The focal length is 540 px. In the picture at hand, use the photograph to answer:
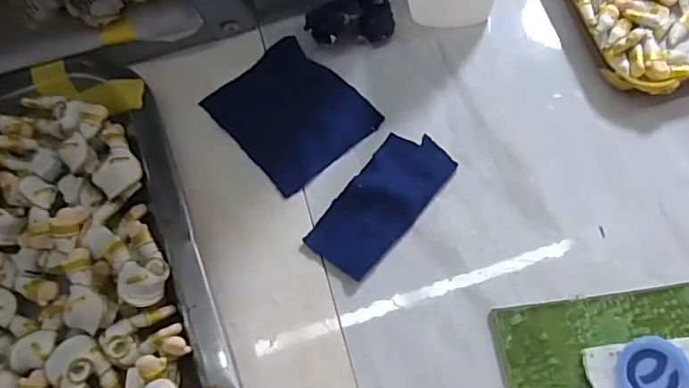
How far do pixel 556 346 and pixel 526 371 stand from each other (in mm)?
15

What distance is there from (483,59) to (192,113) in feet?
0.469

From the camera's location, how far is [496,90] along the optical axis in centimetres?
24.7

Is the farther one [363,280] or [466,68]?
[466,68]

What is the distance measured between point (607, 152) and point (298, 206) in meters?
0.140

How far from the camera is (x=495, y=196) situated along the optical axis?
0.232 meters

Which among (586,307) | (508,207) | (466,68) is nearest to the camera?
(586,307)

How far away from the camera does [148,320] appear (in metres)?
0.223

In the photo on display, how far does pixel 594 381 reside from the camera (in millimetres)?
198

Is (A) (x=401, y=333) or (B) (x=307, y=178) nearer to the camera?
(A) (x=401, y=333)

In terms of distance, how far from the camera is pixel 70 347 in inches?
8.63

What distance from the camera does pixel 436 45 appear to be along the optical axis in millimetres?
261

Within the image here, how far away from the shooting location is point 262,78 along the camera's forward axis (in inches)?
10.57

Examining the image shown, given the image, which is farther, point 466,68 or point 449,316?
point 466,68

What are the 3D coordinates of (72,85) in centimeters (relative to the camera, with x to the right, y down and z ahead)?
(-12.6, -5.1, 26.4)

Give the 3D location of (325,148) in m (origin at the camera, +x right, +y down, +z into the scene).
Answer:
(-0.008, -0.021, 0.250)

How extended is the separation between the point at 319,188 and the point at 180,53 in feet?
0.338

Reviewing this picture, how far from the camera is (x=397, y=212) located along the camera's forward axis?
23.2 cm

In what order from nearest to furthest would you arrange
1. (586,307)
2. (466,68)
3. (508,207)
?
(586,307)
(508,207)
(466,68)

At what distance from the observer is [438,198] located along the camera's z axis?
23.7 cm

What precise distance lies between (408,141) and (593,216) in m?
0.087

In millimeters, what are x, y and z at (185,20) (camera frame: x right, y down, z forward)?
(-74, -82, 261)

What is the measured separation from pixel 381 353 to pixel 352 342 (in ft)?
0.042
